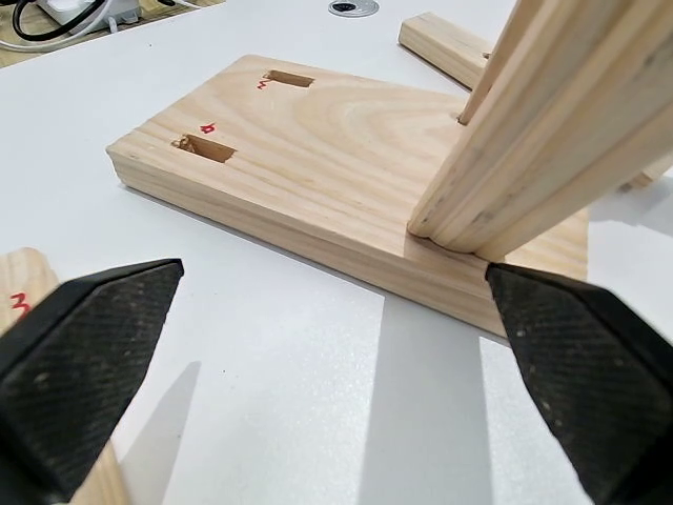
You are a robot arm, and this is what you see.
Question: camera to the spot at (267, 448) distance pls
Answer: Relative to the camera, the spot at (267, 448) sits at a depth of 113 mm.

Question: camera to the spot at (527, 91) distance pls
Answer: Relative to the camera, the spot at (527, 91) sits at a depth of 73 mm.

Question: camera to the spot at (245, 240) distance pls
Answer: Relative to the camera, the spot at (245, 240) sits at a depth of 166 mm.

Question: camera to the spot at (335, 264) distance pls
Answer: Relative to the camera, the spot at (335, 264) sits at a depth of 150 mm.

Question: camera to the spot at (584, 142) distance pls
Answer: Relative to the camera, the spot at (584, 142) sits at a depth of 74 mm.

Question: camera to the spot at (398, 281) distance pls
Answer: Relative to the camera, the spot at (398, 281) sits at a depth of 138 mm.

